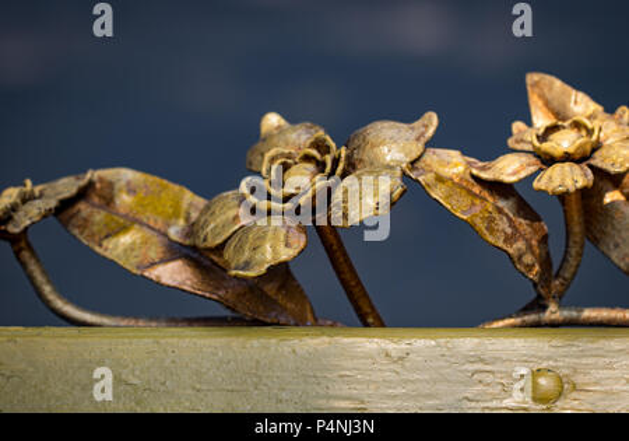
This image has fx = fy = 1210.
the round bolt at (545,387) real width: 0.011 m
the rusted metal flower at (305,189) end-to-end length: 0.091 m
true width of the rusted leaf at (164,261): 0.034 m
length estimate for the flower center at (298,174): 0.036 m
